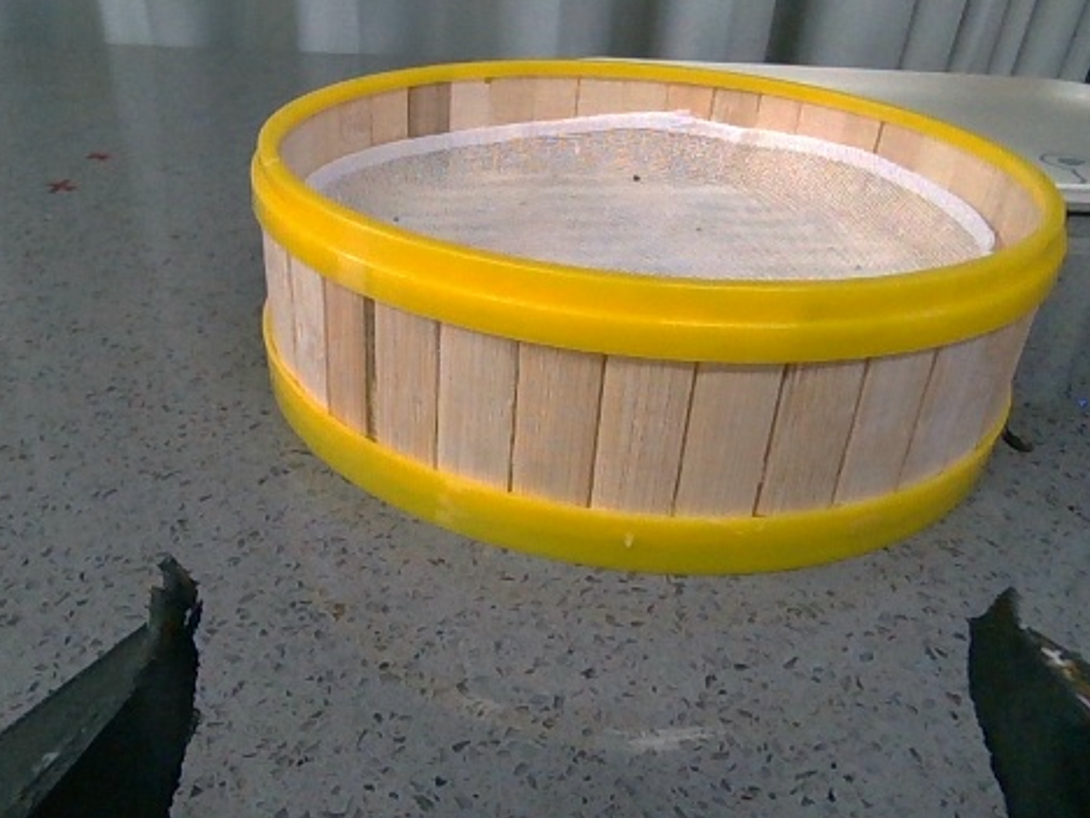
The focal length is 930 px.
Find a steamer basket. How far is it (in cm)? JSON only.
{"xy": [609, 418], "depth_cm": 18.5}
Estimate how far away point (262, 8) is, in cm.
71.1
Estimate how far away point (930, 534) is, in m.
0.220
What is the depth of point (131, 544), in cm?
20.3
